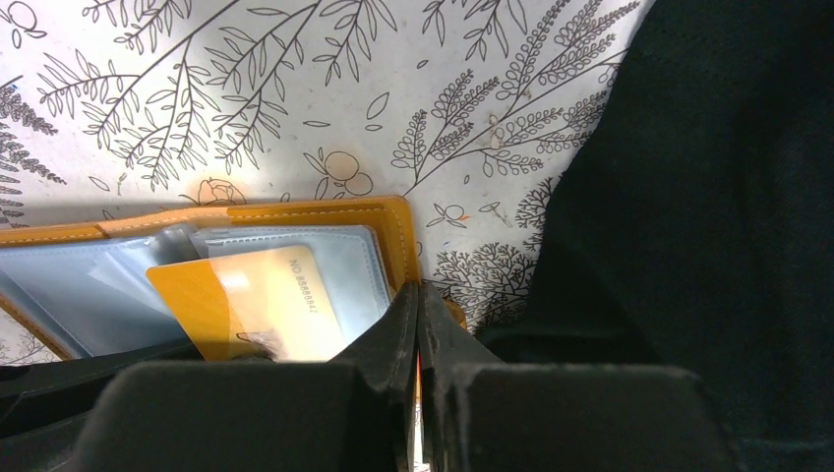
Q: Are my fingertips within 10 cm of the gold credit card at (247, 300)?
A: Yes.
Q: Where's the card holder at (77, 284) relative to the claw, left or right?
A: left
